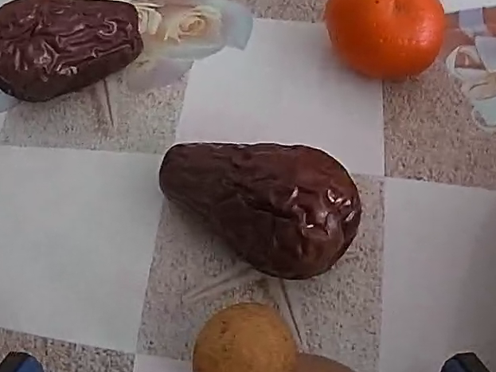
Which side of the wrinkled dark fruit located at (262, 221), left or right from the camera's view, can a gripper come in from sideways with no risk of bumping the orange located at (385, 20)?
Answer:
Left
If I put my fingers on the right side of the orange located at (385, 20), from the camera's view, are they between the orange located at (385, 20) and the small tan round fruit located at (244, 368)?
Answer:
No
